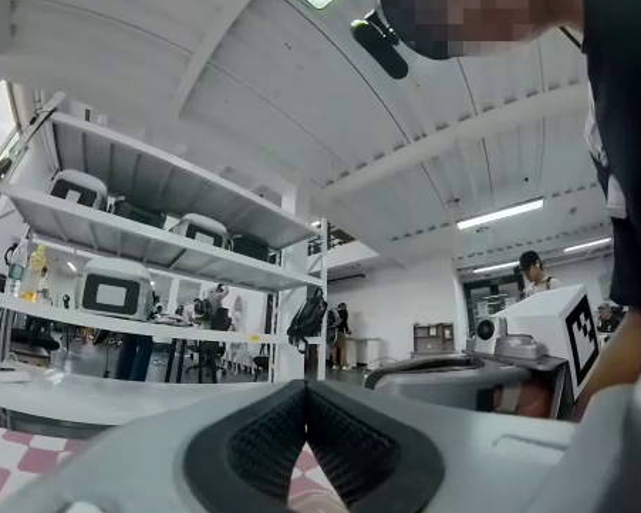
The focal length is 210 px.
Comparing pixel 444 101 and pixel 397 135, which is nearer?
pixel 444 101

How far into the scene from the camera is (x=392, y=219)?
12.695ft

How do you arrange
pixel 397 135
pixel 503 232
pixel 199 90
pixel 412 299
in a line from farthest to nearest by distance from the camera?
pixel 412 299 → pixel 503 232 → pixel 397 135 → pixel 199 90

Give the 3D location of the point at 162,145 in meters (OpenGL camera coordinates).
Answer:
(-1.749, 1.301, -1.949)

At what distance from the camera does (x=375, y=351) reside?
4979mm

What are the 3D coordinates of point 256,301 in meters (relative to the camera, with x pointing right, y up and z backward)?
(-1.482, -1.049, -4.748)

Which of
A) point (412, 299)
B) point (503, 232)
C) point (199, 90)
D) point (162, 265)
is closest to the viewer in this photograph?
point (162, 265)

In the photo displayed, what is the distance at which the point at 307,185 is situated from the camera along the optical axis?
9.647 feet

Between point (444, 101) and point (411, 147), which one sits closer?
point (444, 101)

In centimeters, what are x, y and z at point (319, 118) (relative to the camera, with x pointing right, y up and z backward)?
(0.1, 147.1, -210.2)

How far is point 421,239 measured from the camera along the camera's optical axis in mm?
4446

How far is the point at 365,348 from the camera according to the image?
509.9cm

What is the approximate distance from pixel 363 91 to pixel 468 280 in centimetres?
546.5

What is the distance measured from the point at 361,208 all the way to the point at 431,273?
2.762 meters

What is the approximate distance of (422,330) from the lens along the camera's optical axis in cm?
460.8

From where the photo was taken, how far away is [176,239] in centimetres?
94.6

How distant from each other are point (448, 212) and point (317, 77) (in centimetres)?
301.6

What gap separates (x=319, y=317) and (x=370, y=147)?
6.829 feet

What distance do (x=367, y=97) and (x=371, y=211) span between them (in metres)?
2.000

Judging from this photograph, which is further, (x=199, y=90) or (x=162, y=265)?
(x=199, y=90)

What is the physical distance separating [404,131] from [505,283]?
16.880ft

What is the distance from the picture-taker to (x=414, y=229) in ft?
13.579

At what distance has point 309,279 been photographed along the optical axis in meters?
1.651
